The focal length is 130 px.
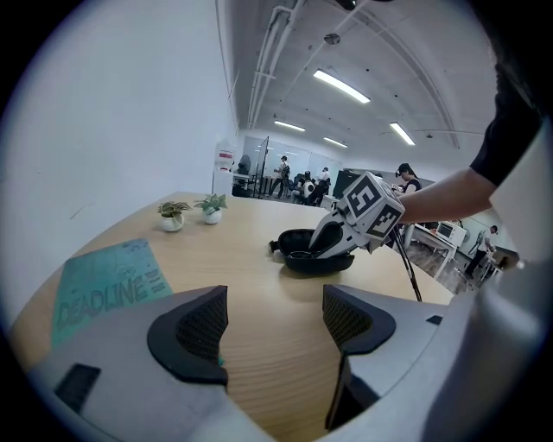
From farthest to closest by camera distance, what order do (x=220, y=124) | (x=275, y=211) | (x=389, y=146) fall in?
(x=389, y=146)
(x=220, y=124)
(x=275, y=211)

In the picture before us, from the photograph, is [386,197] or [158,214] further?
[158,214]

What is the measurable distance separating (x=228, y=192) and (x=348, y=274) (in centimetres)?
205.1

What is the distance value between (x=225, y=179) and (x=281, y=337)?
2086mm

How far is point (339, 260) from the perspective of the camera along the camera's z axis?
9.43 inches

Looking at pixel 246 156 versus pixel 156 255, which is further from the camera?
pixel 246 156

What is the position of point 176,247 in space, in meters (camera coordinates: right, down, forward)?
(-0.217, 0.056, 0.240)

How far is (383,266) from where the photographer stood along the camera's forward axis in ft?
1.054

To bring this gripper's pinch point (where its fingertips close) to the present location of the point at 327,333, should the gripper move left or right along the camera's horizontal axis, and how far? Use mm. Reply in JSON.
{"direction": "right", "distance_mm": 60}

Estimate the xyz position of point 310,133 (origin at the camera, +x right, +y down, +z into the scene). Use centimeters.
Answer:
(132.7, -346.7, 446.2)

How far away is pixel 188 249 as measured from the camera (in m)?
0.244

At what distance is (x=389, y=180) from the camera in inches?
148.36

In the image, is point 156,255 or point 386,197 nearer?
point 386,197

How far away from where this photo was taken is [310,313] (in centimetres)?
16.7

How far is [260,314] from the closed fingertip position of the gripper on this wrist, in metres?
0.091

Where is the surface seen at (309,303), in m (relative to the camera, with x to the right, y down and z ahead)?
(0.053, 0.131, 0.185)

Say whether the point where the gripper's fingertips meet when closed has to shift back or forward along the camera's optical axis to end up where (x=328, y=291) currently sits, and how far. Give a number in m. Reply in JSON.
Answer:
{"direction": "back", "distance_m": 0.036}

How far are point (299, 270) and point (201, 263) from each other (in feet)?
0.601

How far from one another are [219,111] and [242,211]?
1.830 metres

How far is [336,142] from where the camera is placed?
15.205ft

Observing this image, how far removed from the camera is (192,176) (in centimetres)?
100.1

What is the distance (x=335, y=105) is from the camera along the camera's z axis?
308.6cm

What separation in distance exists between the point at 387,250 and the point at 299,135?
17.454 feet

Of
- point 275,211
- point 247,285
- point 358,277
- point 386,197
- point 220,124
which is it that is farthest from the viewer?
point 220,124

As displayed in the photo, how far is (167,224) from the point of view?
26.2 centimetres

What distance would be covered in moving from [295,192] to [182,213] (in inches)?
134.76

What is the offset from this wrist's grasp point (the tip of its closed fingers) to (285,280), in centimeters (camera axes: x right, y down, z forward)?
(0.8, 5.5, 11.5)
